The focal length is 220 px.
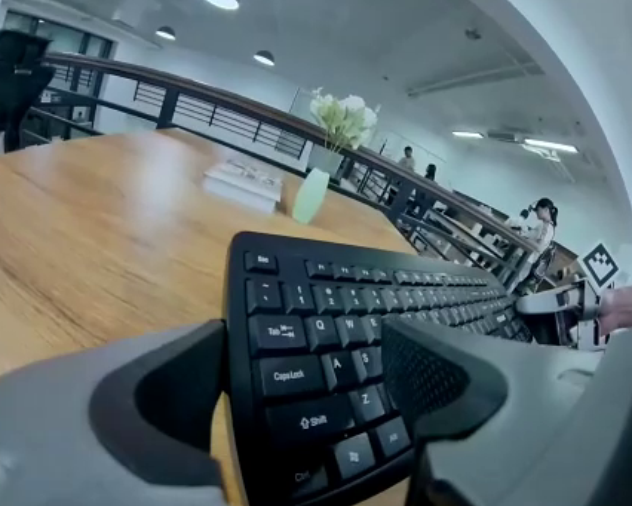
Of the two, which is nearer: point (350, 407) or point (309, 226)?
point (350, 407)

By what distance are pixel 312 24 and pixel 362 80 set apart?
1992 mm

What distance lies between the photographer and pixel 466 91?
11.726ft

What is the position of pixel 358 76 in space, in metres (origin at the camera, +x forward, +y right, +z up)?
(4.638, 1.152, 4.531)

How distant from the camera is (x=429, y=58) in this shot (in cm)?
310.7

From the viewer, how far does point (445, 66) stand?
3.095 metres

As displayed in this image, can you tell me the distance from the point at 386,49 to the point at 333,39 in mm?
1271

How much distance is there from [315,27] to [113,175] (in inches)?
221.34

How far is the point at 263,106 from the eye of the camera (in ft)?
2.803

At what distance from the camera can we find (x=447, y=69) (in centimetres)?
317.5

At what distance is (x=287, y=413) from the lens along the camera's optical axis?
0.082 m

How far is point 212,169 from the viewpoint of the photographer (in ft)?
1.456

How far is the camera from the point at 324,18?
2.968 meters

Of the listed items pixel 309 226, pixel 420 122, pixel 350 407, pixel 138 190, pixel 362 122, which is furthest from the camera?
pixel 420 122

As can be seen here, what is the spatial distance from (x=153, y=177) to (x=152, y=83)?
0.894m

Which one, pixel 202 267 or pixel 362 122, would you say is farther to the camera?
pixel 362 122

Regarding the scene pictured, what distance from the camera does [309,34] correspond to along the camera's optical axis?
3.692 m

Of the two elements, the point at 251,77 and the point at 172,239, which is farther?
the point at 251,77

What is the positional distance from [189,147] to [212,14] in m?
6.386

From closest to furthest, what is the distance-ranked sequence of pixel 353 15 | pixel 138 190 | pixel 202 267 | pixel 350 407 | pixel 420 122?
1. pixel 350 407
2. pixel 202 267
3. pixel 138 190
4. pixel 353 15
5. pixel 420 122

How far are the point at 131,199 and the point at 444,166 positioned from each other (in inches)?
298.92

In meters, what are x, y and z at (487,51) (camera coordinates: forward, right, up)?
(2.119, 2.786, 3.022)

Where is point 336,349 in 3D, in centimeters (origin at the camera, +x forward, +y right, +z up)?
(10.7, 1.0, -4.7)
